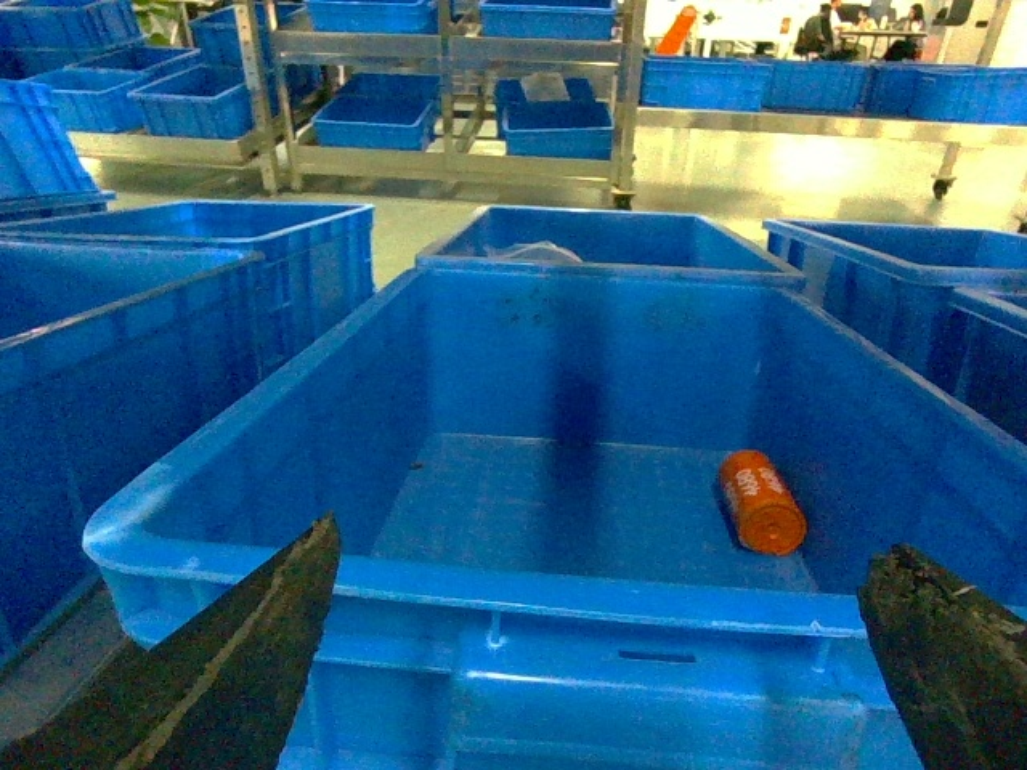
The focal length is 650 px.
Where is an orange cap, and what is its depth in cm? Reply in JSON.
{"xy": [767, 520], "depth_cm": 44.6}
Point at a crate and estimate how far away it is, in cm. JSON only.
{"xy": [886, 279], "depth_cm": 62.9}
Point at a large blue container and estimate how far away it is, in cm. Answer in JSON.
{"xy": [511, 433], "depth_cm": 60.0}
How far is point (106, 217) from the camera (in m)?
0.85
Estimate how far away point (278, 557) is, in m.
0.09
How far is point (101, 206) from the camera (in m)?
1.02
